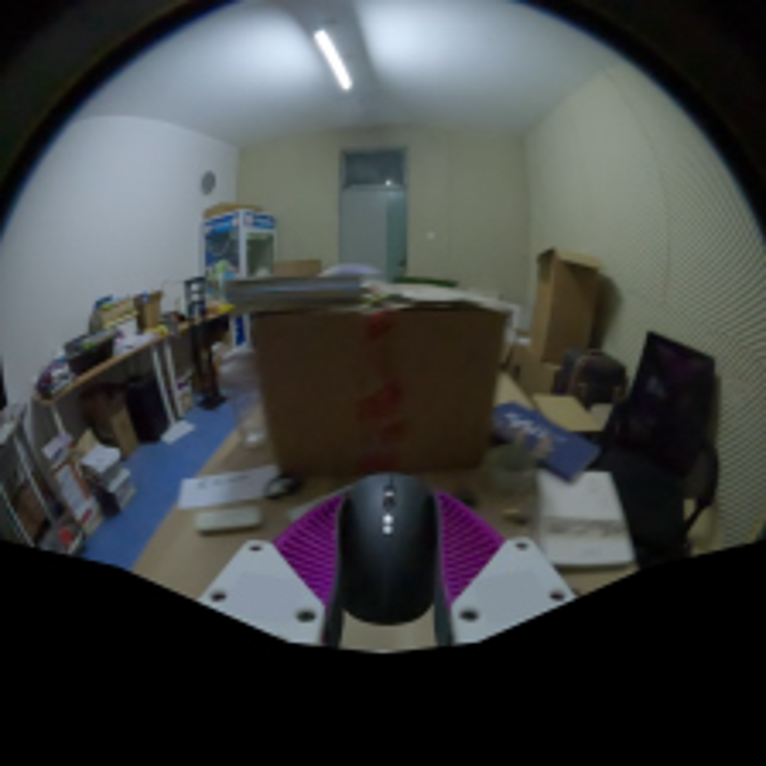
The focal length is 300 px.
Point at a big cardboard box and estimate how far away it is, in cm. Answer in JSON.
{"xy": [394, 388], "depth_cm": 47.3}
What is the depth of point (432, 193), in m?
3.118
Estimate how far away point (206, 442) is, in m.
1.851
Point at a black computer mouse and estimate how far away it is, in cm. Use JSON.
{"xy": [388, 521], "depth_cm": 12.2}
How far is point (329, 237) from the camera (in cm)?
344.3
